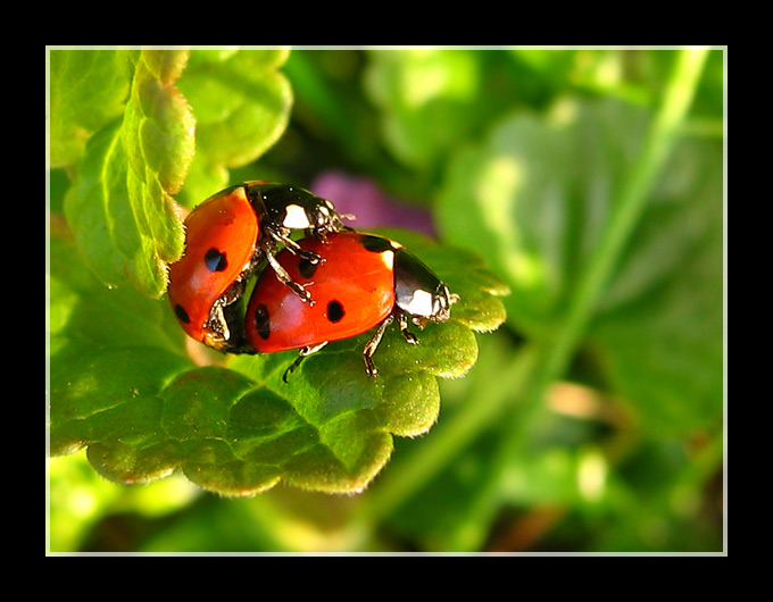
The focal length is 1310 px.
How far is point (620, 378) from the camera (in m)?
0.072
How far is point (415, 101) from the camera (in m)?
0.072
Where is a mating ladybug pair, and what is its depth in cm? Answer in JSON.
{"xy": [296, 277], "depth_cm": 4.9}
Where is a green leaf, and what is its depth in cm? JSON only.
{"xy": [250, 392], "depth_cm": 4.8}
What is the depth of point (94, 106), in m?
0.051
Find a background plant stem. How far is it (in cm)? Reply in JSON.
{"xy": [540, 351], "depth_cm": 7.0}
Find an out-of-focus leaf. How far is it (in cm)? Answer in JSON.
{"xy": [564, 222], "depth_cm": 7.2}
